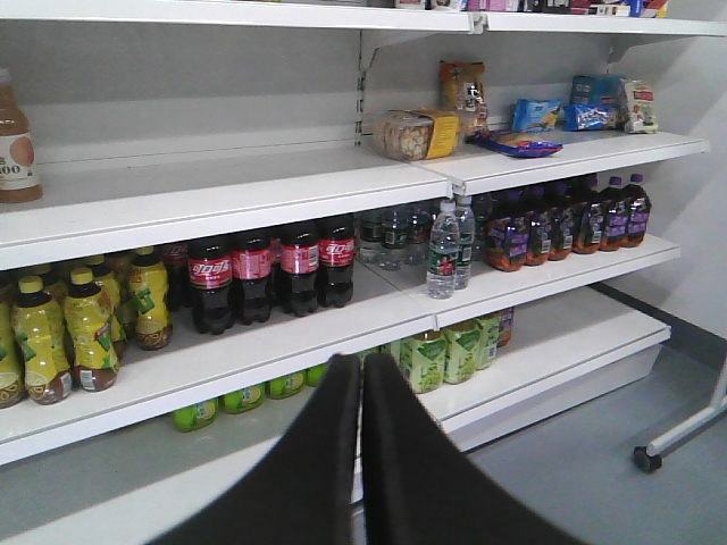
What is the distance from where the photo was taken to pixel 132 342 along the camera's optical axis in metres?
1.041

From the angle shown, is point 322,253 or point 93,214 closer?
point 93,214

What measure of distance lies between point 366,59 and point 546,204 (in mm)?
571

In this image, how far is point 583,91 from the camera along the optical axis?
1628 millimetres

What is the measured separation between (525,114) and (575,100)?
0.869 ft

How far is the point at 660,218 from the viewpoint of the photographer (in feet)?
6.066

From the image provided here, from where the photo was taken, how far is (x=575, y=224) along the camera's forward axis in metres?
1.482

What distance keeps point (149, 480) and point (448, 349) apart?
692 mm

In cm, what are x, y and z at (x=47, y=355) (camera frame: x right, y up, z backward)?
(-47.2, -15.1, -85.9)

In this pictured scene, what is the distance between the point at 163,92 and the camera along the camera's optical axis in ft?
3.539

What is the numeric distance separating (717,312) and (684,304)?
0.334ft

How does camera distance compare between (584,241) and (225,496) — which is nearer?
(225,496)

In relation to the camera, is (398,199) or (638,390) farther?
(638,390)

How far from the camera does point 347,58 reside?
1.248m

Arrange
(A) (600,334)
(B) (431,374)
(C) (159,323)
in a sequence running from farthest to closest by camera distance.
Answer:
1. (A) (600,334)
2. (B) (431,374)
3. (C) (159,323)

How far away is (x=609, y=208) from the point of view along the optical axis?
4.894 ft

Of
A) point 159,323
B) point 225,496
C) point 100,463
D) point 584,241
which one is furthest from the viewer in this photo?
point 584,241

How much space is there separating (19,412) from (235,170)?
536 mm

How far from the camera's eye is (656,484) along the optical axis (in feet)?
4.423

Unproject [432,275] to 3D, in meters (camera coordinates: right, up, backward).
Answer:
(0.160, -0.043, -1.245)

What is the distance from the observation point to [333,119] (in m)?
1.283

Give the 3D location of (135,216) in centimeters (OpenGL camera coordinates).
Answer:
(-33.0, 5.9, -83.4)

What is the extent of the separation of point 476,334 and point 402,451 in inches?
51.71
